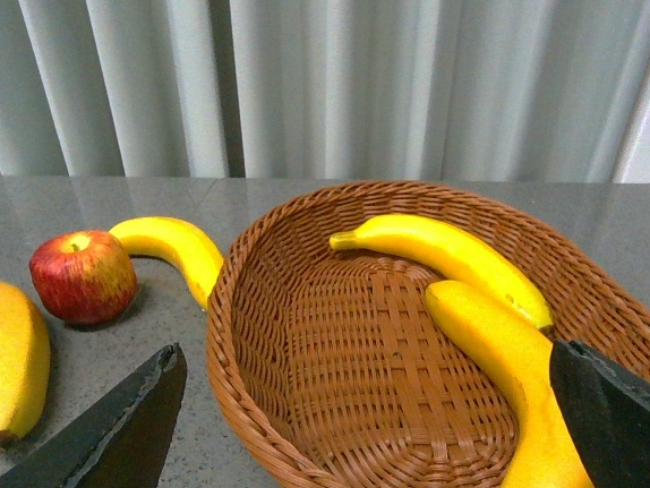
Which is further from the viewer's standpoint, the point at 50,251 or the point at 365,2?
the point at 365,2

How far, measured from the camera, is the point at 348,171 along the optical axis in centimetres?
65.8

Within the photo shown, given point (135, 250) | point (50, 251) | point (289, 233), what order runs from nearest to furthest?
point (50, 251)
point (289, 233)
point (135, 250)

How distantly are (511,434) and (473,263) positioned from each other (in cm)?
13.8

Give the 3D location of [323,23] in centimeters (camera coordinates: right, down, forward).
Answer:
(-0.2, -27.2, 55.8)

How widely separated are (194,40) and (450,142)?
1.228ft

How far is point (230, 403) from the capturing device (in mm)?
201

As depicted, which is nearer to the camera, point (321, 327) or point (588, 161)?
point (321, 327)

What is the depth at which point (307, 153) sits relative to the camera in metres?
0.667

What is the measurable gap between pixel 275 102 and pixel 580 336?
1.559 feet

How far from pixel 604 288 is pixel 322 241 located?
0.225 metres

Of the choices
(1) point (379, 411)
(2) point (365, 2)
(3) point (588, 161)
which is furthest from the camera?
(3) point (588, 161)

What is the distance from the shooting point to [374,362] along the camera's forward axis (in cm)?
30.6

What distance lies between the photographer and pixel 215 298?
28.2 centimetres

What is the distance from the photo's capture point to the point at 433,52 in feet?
1.869

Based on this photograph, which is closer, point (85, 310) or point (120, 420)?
point (120, 420)

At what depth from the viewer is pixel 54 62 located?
575 mm

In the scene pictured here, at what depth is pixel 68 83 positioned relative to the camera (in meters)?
0.594

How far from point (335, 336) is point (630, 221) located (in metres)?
0.411

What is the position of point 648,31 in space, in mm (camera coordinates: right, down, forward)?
(396, -261, 559)

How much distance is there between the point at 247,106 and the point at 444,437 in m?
0.487

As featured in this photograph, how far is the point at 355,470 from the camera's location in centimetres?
23.7

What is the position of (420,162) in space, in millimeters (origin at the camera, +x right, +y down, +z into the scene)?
(137, -117, 650)
